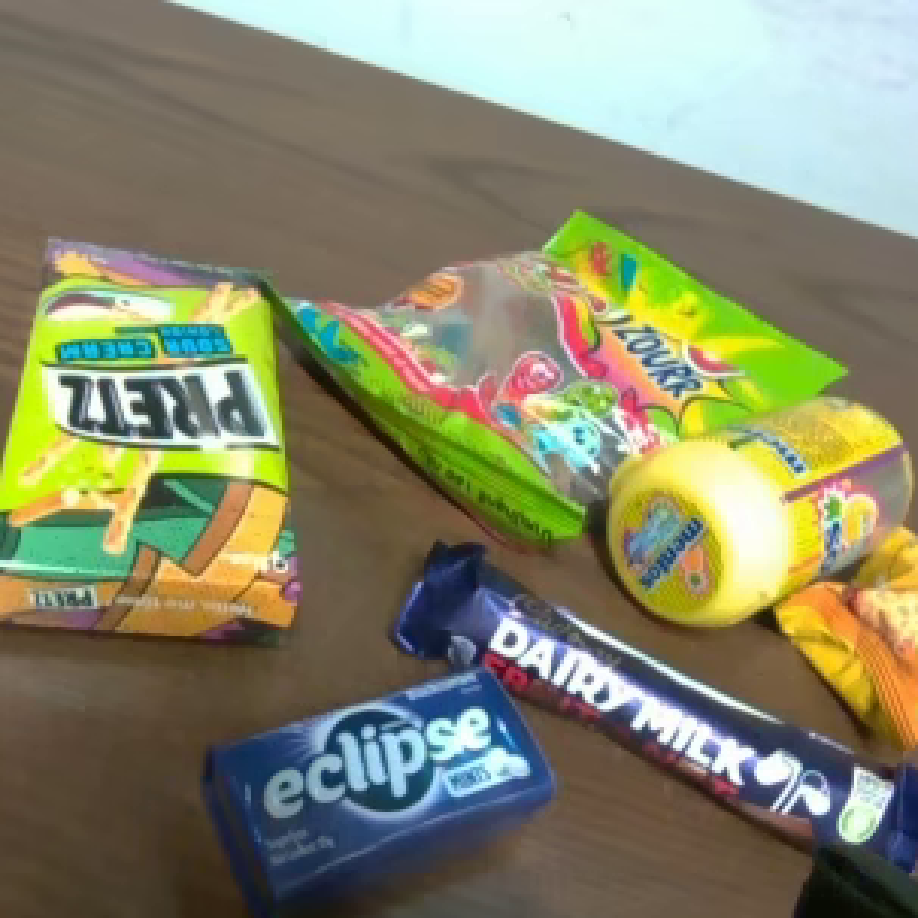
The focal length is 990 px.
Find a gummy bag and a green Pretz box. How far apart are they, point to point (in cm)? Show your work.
Gummy bag: pixel (525, 362), depth ≈ 34.2 cm
Green Pretz box: pixel (140, 449), depth ≈ 26.5 cm
Difference in the image plane ≈ 12.5 cm
Depth difference = 34.2 − 26.5 = 7.7 cm
Straight-line distance = √(difference in the image plane² + depth difference²) = √(12.5² + 7.7²) = 14.7 cm
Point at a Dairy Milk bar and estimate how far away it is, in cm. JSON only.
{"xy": [661, 722], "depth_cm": 25.7}
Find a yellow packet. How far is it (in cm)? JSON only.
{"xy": [907, 631], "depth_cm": 27.6}
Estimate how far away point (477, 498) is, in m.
0.315
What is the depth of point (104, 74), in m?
0.484
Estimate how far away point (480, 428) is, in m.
0.310
